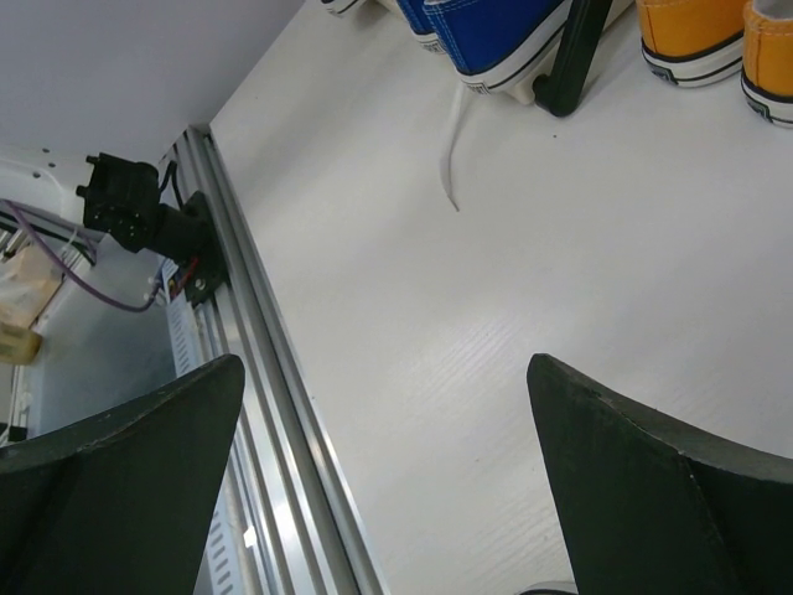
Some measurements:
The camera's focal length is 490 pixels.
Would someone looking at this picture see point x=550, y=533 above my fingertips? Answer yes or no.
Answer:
no
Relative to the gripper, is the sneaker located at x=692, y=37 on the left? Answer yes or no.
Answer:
no
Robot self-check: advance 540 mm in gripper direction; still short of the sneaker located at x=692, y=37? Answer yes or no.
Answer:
no
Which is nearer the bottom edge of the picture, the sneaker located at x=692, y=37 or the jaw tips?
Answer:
the jaw tips
